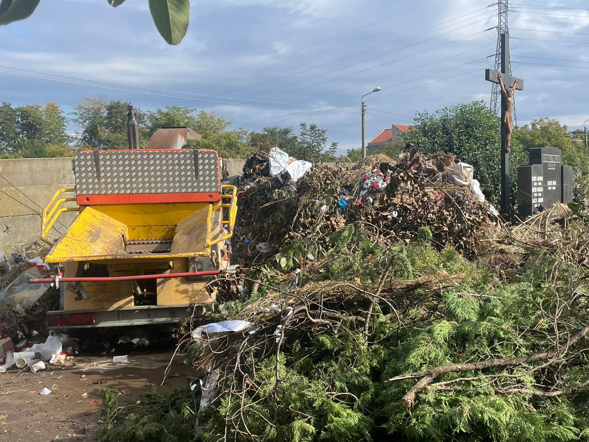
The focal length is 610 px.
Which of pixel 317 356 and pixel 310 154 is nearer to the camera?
pixel 317 356

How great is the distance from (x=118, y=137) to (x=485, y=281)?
48.1 m

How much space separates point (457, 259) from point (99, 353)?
4624 mm

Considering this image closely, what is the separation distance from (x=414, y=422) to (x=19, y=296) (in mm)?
7694

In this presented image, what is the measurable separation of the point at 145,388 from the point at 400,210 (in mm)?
4521

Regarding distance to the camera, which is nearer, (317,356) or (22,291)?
(317,356)

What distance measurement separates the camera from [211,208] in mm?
8415

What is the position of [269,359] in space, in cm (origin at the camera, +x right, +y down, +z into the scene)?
(-16, 91, 396)

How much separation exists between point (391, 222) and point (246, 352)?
507 cm

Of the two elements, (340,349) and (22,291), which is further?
(22,291)

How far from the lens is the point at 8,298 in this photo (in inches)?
363

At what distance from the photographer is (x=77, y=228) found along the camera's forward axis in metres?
7.87

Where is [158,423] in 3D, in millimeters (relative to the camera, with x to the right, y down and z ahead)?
(-1055, 1576, 4712)

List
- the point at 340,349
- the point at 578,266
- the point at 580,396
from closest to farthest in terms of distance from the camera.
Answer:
the point at 580,396 < the point at 340,349 < the point at 578,266

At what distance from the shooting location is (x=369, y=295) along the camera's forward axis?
14.0ft

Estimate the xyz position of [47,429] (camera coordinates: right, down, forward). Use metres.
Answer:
(-2.05, 1.74, 5.09)

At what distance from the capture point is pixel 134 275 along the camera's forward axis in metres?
7.21

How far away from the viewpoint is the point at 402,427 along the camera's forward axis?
297 centimetres

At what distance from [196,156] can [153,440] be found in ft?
15.9

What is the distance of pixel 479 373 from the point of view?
10.4ft

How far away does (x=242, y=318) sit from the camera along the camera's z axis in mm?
4414

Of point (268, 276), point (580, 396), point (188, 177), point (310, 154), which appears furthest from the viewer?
point (310, 154)

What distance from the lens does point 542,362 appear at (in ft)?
11.0
